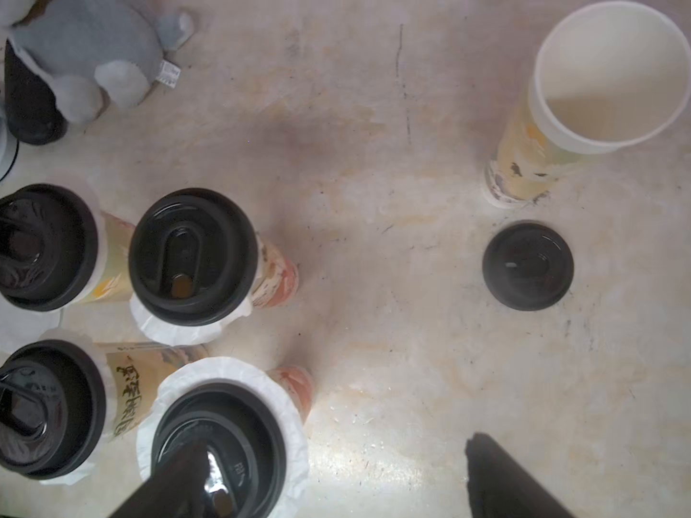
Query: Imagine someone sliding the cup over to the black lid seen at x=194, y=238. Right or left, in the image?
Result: left
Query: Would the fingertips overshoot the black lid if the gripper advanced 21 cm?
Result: Yes.
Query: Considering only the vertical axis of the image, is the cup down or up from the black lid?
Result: up
